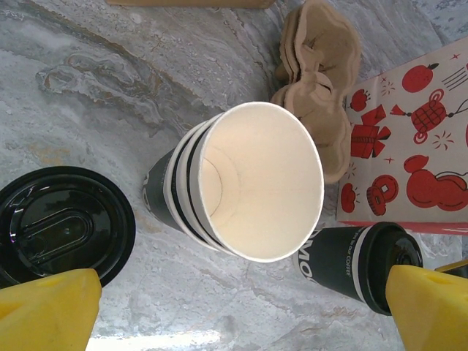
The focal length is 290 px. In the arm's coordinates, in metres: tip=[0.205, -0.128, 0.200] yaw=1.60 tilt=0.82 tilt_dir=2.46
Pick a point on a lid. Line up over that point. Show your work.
Lid: pixel (67, 219)
Where the gripper would land: (130, 247)
Offset right in the image ≈ -0.041 m
Offset up in the image ≈ 0.020 m
Image right, in the arm's axes = (cos(yaw), sin(yaw)) = (cos(1.60), sin(1.60)) = (-0.029, 1.000)
Image up, in the arm's axes = (-sin(yaw), cos(yaw)) = (-1.000, -0.029)
Move = offset right * image right + offset up * image up = -0.041 * (-0.029, 1.000) + 0.020 * (-1.000, -0.029) = (-0.019, -0.042) m
Target = tip + move = (0.205, -0.128) + (-0.019, -0.042) = (0.186, -0.170) m
Distance to move = sqrt((-0.019)^2 + (-0.042)^2) = 0.046 m
Lined up before the move (within 0.02 m)? 0.046 >= 0.02, so no
